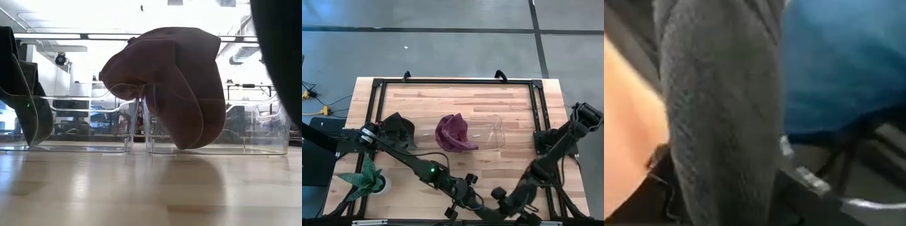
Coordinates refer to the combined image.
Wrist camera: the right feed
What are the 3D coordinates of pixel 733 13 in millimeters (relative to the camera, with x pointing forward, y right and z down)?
(66, -4, -16)

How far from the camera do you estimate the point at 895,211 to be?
3.563 feet

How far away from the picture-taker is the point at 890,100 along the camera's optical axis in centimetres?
58.0

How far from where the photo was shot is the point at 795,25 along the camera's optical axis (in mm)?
562

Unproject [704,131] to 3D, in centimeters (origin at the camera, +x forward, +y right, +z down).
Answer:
(6.7, -0.9, 0.3)

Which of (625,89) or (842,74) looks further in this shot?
(842,74)

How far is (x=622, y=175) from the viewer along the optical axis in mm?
250

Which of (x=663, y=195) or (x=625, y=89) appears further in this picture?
(x=625, y=89)

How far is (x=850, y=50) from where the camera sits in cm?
54.0

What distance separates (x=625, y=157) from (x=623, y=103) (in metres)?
0.04

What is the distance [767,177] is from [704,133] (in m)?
0.01

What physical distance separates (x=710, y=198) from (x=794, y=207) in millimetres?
13

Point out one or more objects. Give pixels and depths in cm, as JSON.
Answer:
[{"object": "grey hat", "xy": [729, 213], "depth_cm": 6.6}]

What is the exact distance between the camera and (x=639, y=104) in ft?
0.91

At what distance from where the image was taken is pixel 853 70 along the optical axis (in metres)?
0.55

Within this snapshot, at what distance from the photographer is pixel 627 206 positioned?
64mm

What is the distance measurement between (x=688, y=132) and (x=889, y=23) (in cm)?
49.4

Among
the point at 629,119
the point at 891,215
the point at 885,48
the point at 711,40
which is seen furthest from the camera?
the point at 891,215
